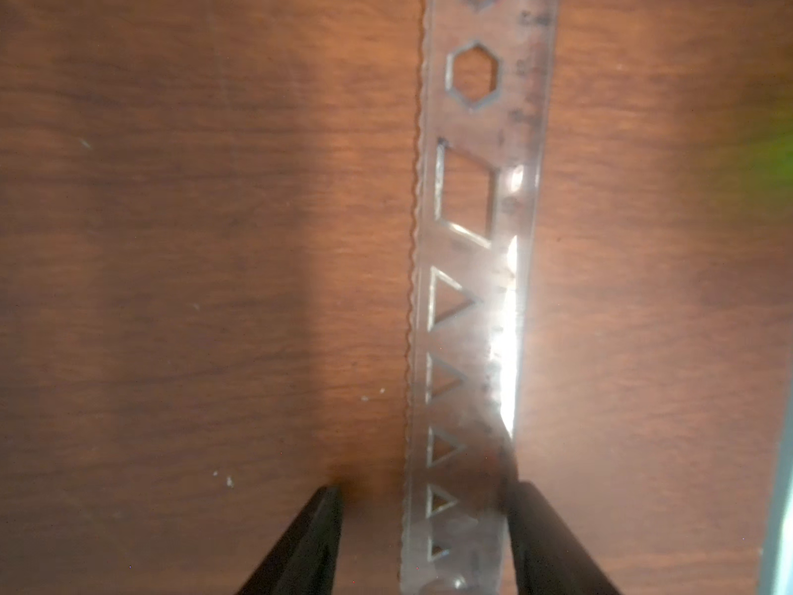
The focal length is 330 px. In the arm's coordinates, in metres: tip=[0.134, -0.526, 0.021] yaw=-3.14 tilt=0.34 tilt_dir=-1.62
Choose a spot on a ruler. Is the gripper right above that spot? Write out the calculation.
Ruler: at (471, 265)
Going straight down, the gripper lands at: (430, 489)
Gap right in the image ≈ 0.011 m
Gap up in the image ≈ 0.060 m
Image right, in the arm's axes = (cos(yaw), sin(yaw)) = (cos(-3.14), sin(-3.14)) = (-1.000, -0.002)
Image up, in the arm's axes = (-sin(yaw), cos(yaw)) = (0.002, -1.000)
Move = gap right × image right + gap up × image up = 0.011 × (-1.000, -0.002) + 0.060 × (0.002, -1.000) = (-0.011, -0.060) m
Target = tip + move = (0.134, -0.526) + (-0.011, -0.060) = (0.123, -0.586) m
Distance to move = √((-0.011)² + (-0.060)²) = 0.061 m
Lined up (within 0.02 m)? 0.061 ≥ 0.02, so no
